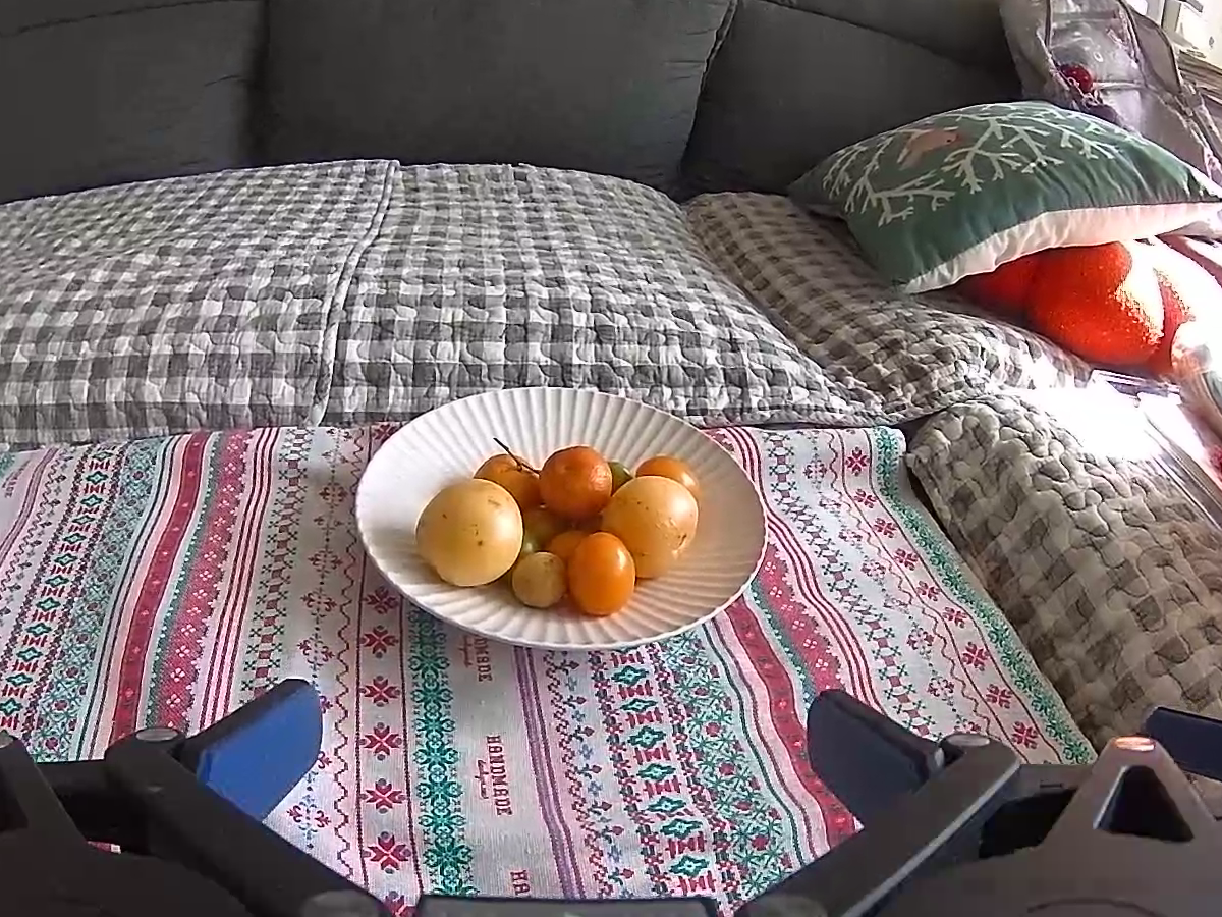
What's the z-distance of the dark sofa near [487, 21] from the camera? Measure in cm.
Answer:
Roughly 77.7 centimetres from the viewpoint.
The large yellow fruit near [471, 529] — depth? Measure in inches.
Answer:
Depth: 13.0 inches.
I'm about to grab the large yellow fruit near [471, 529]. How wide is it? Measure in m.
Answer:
0.048 metres wide.
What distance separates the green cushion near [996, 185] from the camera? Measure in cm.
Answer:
The depth is 52.0 centimetres.
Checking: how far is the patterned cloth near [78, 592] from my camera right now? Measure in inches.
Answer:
Its depth is about 13.8 inches.
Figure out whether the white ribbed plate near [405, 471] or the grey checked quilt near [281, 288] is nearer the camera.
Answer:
The white ribbed plate, I think.
